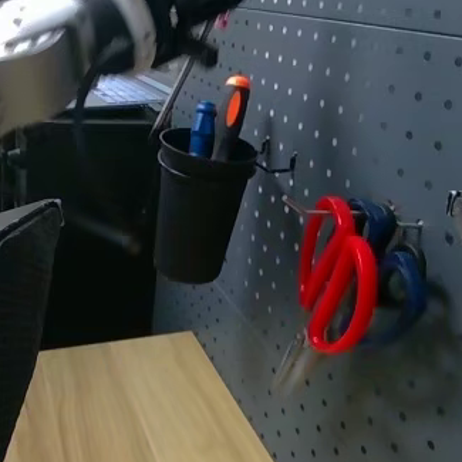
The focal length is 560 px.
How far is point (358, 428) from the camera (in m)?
0.382
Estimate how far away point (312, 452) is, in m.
0.442
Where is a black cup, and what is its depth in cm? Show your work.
Location: (202, 189)
Opposite edges: (160, 202), (236, 213)
Size in pixels = √((236 - 160)² + (213 - 202)²) = 77 px
Physical size ≈ 6.8 cm
Distance from the camera = focal length · physical size / size in pixels = 560 · 6.8 / 77 = 49.5 cm
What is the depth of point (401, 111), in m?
0.341
